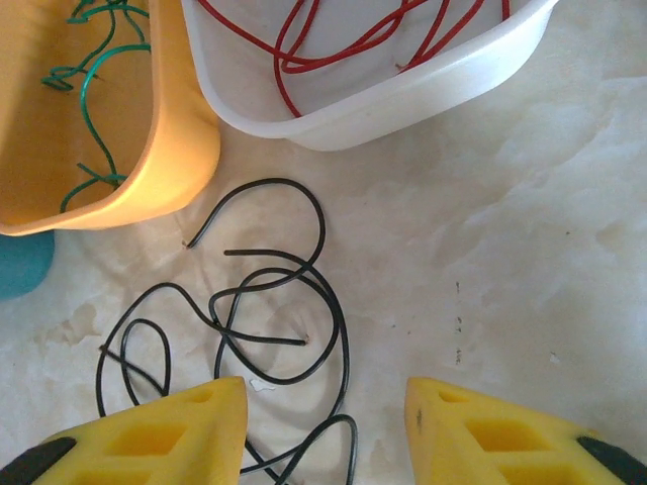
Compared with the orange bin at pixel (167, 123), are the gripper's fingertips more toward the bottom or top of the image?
The gripper's fingertips are nearer the bottom of the image than the orange bin at pixel (167, 123).
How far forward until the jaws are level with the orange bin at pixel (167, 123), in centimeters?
That'd be 13.2 cm.
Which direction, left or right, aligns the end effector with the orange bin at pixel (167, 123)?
My answer: left.
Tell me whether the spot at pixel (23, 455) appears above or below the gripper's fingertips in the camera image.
In the camera image, the spot at pixel (23, 455) is below the gripper's fingertips.
